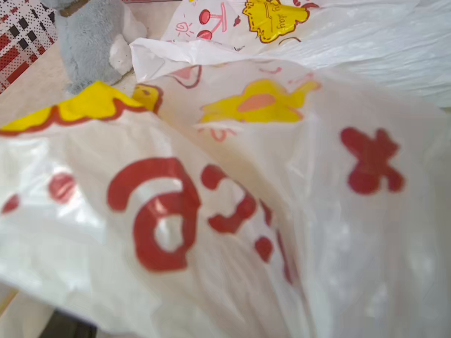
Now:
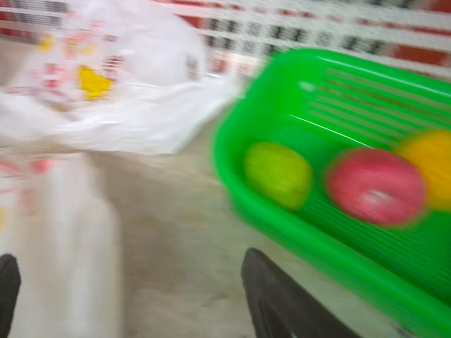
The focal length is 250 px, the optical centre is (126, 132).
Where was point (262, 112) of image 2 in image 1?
out of view
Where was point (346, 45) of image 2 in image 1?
out of view
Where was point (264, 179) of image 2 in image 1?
out of view
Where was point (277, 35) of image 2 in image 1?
out of view
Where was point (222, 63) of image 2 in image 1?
out of view
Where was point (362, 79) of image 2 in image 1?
out of view
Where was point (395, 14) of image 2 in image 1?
out of view
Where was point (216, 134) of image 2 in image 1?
out of view
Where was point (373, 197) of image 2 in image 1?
out of view
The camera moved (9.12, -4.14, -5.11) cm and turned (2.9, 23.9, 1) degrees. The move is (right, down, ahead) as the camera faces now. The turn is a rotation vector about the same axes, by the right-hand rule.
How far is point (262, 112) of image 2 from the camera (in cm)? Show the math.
In image 1: out of view, so can't triangulate
Depth: about 34.7 cm
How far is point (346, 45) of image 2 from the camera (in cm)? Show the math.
In image 1: out of view, so can't triangulate
Depth: about 40.7 cm
